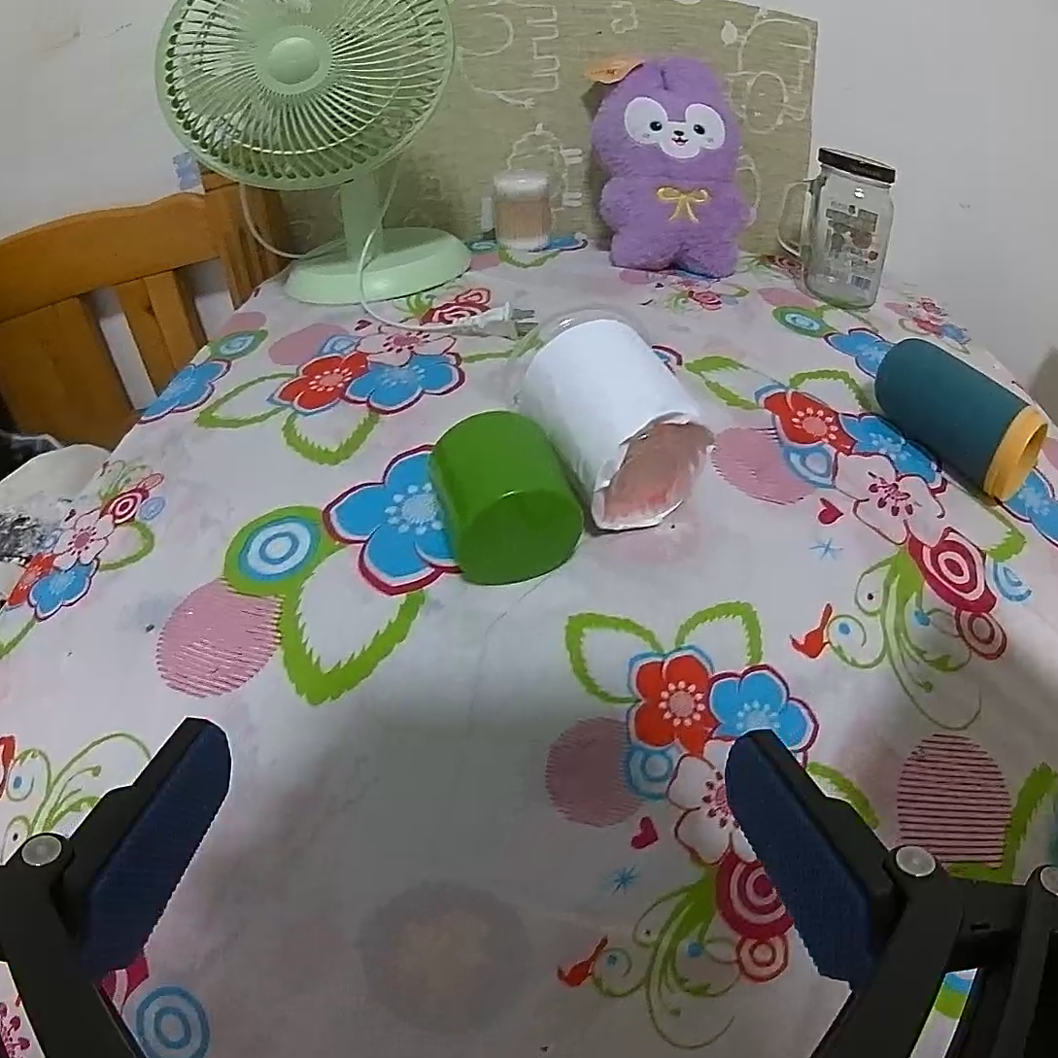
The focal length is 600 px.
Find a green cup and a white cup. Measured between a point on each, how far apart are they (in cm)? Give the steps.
Green cup: at (507, 498), depth ≈ 21.2 cm
White cup: at (614, 430), depth ≈ 21.9 cm
Difference across the image ≈ 4.9 cm
Depth difference = 21.9 - 21.2 = 0.7 cm
Straight-line distance = √(difference across the image² + depth difference²) = √(4.9² + 0.7²) = 4.9 cm
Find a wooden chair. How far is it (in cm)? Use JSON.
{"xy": [80, 314], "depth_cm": 63.6}
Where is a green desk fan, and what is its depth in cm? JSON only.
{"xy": [313, 90], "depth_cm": 31.5}
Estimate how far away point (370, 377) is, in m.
0.379
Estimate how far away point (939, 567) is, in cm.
22.8
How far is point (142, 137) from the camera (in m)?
0.491
